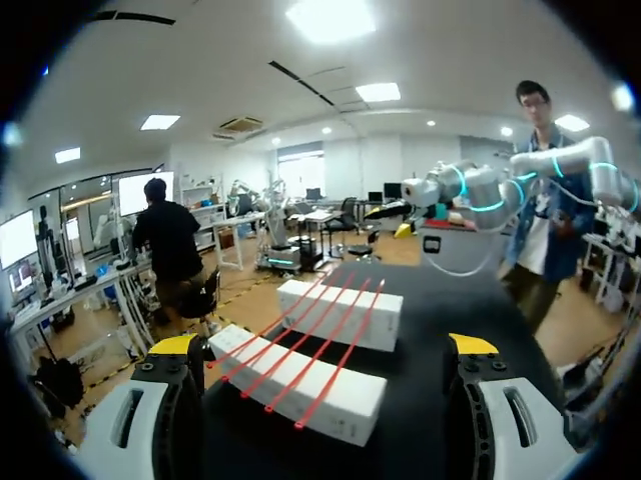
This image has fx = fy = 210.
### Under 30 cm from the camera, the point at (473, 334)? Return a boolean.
False

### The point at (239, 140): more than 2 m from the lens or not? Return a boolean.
True

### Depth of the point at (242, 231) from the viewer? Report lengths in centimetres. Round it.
About 526 cm.

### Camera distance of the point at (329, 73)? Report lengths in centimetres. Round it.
About 200 cm.

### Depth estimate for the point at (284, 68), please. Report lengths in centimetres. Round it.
About 178 cm.

